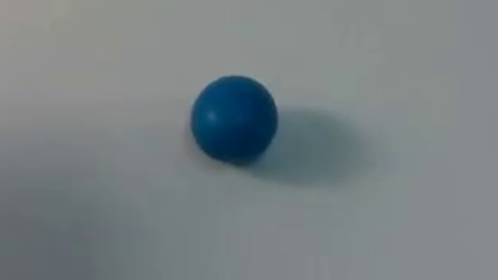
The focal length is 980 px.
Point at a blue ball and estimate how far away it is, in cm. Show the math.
Position in the image: (235, 109)
Edge pixels: (234, 76), (234, 164)
Apparent size = 164 - 76 = 88 px
Actual size ≈ 4.3 cm
Depth = focal length * actual size / apparent size = 980 * 4.3 / 88 = 47.9 cm
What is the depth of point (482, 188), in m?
0.493
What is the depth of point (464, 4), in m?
0.552
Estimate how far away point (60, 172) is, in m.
0.487
